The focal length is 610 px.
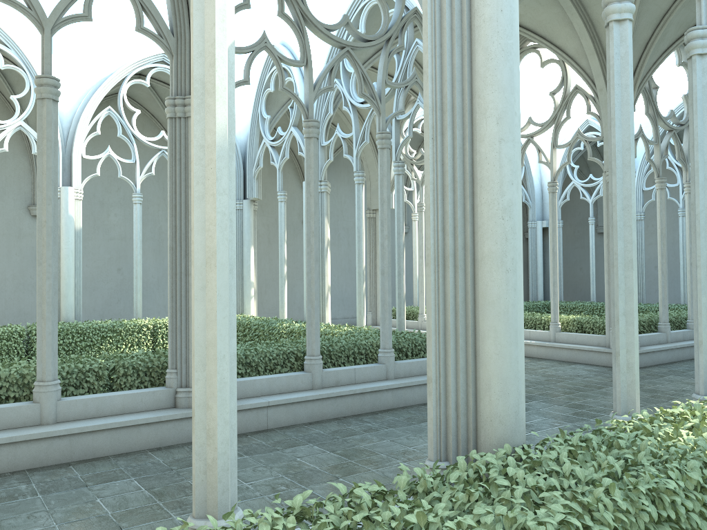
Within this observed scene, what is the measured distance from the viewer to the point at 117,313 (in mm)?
19086

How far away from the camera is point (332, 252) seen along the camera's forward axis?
77.9 ft

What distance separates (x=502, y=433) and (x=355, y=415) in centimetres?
511

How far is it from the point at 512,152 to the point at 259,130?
1369 cm

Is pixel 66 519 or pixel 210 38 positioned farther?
pixel 66 519

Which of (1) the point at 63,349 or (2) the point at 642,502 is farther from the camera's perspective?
(1) the point at 63,349

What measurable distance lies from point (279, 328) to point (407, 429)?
19.8 feet

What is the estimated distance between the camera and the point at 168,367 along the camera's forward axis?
7.68m

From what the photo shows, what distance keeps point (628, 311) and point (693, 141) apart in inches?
76.1

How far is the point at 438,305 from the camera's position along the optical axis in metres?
3.55

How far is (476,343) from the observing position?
11.6 ft

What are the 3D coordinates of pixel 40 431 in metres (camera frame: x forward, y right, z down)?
(6.14, -3.14, 1.67)

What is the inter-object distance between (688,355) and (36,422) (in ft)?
42.5

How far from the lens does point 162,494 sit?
532 centimetres

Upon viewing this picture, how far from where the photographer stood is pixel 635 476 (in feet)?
10.6

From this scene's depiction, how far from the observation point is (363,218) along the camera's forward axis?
41.2 feet

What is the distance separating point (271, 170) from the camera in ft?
73.2

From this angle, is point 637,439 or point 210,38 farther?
point 637,439

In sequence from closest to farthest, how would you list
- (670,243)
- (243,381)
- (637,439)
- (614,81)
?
(637,439) < (614,81) < (243,381) < (670,243)

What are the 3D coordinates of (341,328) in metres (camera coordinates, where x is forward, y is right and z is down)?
(12.06, -0.24, 1.24)

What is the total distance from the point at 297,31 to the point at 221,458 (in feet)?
23.3

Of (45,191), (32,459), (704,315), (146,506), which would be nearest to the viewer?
(146,506)

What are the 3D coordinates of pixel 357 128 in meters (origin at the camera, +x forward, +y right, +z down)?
(12.64, 0.09, -2.83)
